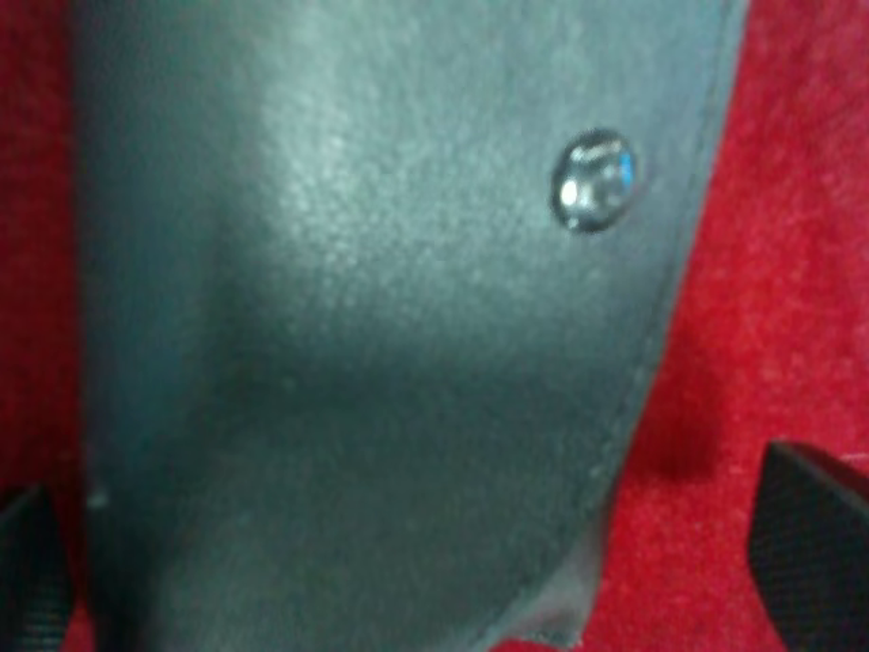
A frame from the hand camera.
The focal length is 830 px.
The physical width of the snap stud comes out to 1.0 centimeters.
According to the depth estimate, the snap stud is 8.1 centimeters from the camera.
